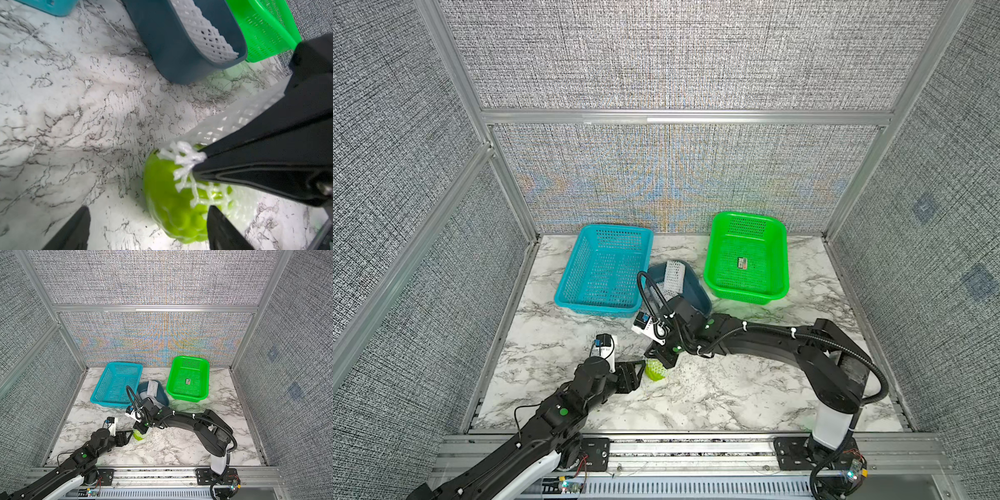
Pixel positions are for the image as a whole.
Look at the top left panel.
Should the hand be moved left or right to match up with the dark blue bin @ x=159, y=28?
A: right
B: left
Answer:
A: right
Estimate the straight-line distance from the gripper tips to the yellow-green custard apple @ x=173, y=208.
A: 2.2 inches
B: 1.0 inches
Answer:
B: 1.0 inches
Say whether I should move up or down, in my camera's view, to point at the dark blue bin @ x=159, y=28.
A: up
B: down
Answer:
A: up
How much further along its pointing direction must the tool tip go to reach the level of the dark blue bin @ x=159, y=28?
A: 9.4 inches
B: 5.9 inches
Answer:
B: 5.9 inches
